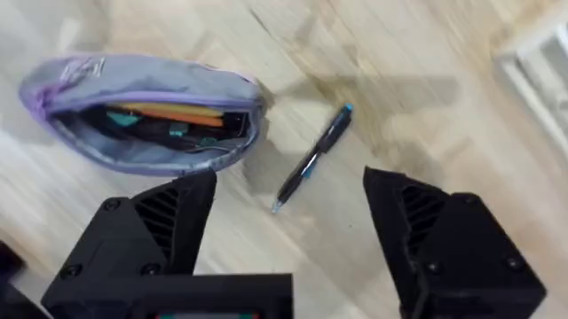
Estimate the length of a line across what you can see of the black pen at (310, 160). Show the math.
Real size: about 14.6 cm
Edges: (272, 210), (351, 108)
Size in pixels = sqrt((351 - 272)^2 + (210 - 108)^2) = 129 px
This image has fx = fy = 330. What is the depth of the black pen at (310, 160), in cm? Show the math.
Depth = focal length * real size / size in pixels = 330 * 14.6 / 129 = 37.3 cm
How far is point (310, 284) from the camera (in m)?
0.395
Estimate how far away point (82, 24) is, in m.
0.339
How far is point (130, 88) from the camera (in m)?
0.278
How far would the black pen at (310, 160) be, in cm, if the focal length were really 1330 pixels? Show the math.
Depth = focal length * real size / size in pixels = 1330 * 14.6 / 129 = 150.5 cm
